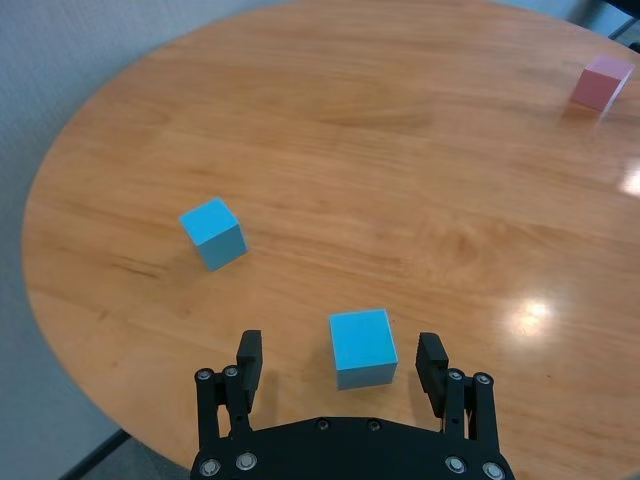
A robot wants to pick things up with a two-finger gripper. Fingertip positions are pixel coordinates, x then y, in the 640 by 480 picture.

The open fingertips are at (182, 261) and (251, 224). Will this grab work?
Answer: Yes

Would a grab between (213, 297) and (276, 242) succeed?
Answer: No

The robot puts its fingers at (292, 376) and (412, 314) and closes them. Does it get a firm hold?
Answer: Yes

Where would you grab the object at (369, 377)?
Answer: [[312, 361], [408, 353]]

